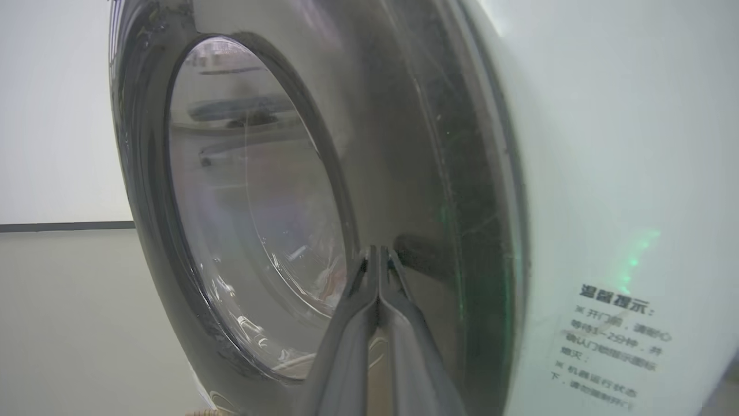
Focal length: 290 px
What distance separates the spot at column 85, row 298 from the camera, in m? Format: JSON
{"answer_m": 0.777}
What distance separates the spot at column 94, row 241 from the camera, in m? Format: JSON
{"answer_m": 1.069}
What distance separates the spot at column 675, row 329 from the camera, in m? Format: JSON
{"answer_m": 0.071}
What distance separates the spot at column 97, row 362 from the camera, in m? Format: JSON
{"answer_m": 0.588}
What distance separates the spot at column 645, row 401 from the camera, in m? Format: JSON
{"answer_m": 0.077}
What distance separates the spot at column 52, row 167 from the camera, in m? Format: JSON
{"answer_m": 0.915}
